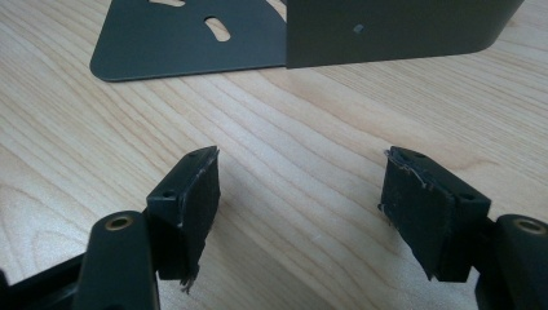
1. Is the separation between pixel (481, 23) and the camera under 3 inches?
Nope.
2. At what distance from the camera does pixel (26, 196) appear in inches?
About 4 inches.
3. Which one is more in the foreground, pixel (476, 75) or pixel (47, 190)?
Pixel (47, 190).
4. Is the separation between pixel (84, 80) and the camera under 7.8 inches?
Yep.
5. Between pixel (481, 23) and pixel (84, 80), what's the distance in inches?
About 8 inches.
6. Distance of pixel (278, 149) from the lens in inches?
About 5 inches.
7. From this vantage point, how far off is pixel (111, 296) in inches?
About 2 inches.
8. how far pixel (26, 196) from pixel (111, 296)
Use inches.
About 4 inches.
